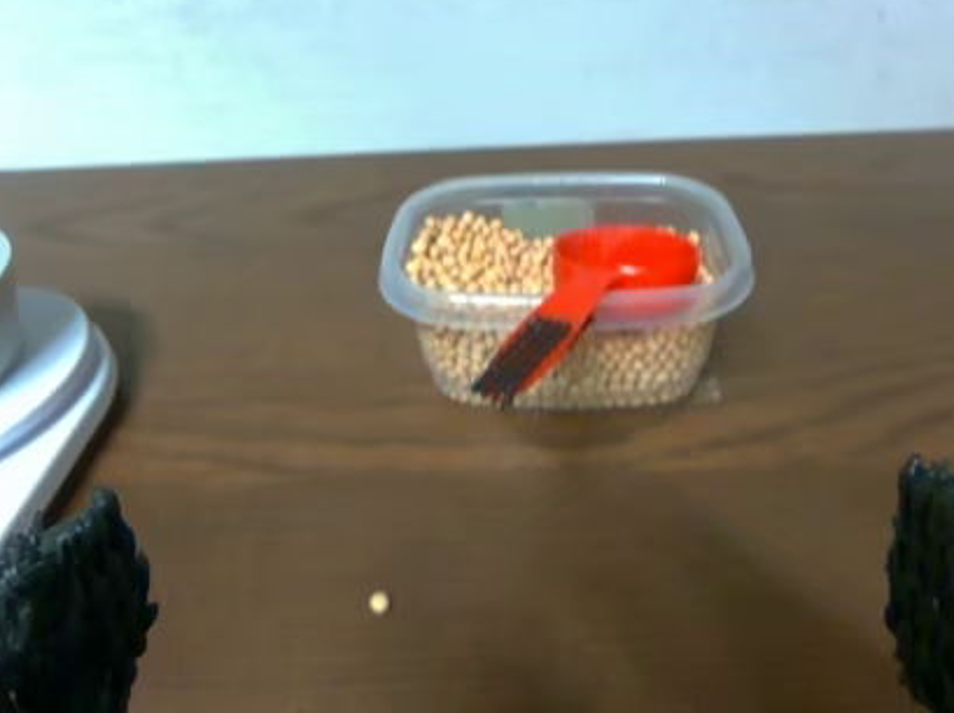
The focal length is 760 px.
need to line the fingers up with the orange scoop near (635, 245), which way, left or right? right
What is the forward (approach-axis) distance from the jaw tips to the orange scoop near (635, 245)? about 25 cm
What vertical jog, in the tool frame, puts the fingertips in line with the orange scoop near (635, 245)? down 6 cm
